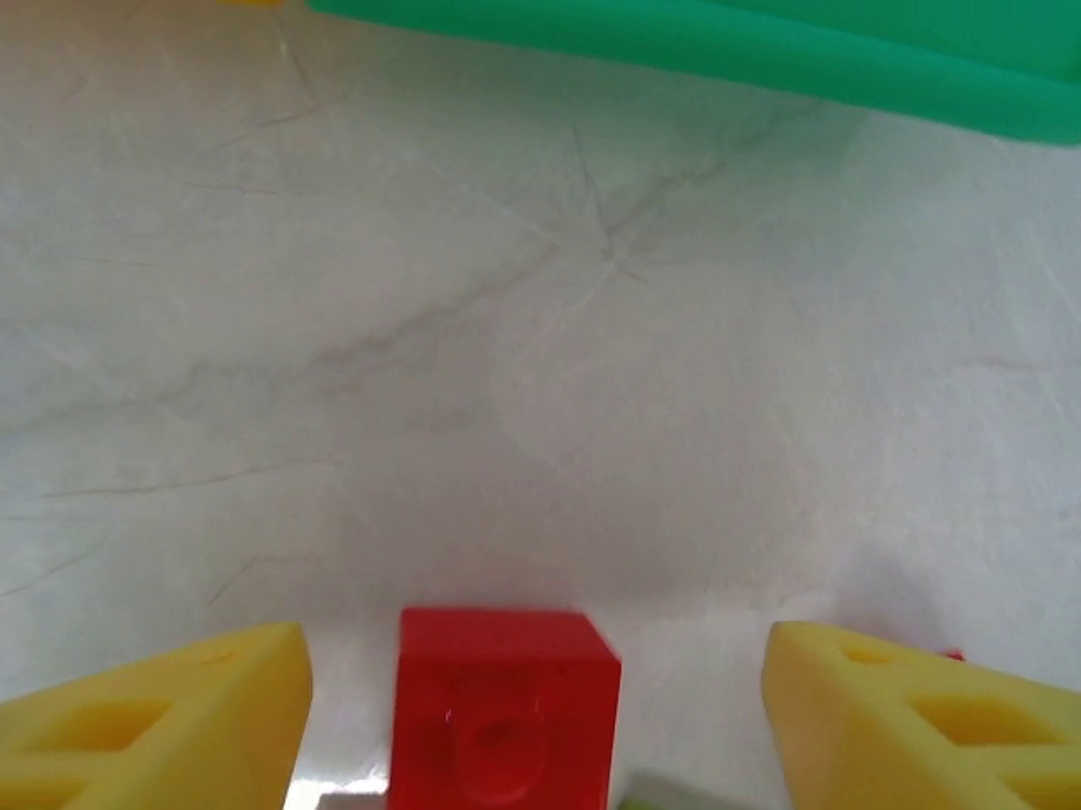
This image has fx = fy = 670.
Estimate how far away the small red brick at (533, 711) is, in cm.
9.6
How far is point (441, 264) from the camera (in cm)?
11.1
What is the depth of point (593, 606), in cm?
11.9
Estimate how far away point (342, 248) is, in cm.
10.8
